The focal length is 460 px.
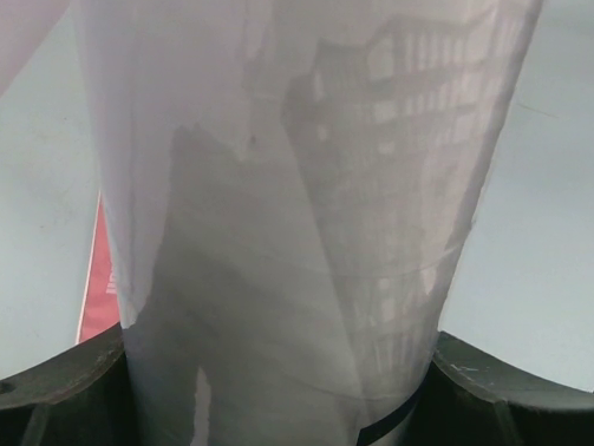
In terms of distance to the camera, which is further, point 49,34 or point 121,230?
point 49,34

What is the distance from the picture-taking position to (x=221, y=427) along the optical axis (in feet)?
0.252

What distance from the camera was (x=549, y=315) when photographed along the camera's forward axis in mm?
307

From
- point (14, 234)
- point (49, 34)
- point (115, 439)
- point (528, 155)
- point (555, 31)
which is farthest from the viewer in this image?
point (49, 34)

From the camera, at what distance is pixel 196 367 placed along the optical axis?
73 millimetres

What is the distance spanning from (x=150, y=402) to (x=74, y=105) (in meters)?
0.538

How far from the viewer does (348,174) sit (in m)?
0.057

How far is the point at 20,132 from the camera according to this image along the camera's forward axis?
55.2 cm

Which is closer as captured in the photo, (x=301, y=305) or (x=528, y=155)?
(x=301, y=305)

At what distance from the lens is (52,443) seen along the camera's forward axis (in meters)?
0.063

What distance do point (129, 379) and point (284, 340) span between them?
0.149 ft

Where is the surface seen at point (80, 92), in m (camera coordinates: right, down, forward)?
(-0.256, -0.154, 0.544)

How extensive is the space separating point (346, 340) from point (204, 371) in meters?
0.023

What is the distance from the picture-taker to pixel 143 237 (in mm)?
67

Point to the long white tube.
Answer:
[288,196]

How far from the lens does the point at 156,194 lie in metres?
0.062

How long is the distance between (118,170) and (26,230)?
49.7cm

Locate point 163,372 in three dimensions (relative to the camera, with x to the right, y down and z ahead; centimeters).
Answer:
(-2.3, 2.6, 7.8)
